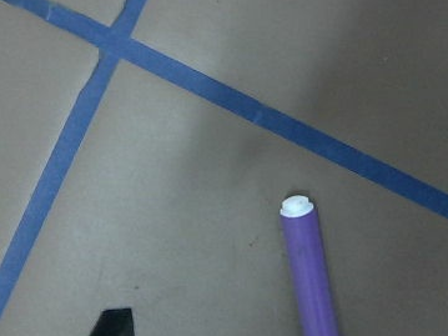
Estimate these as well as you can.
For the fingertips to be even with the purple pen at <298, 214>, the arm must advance 9.1 cm.
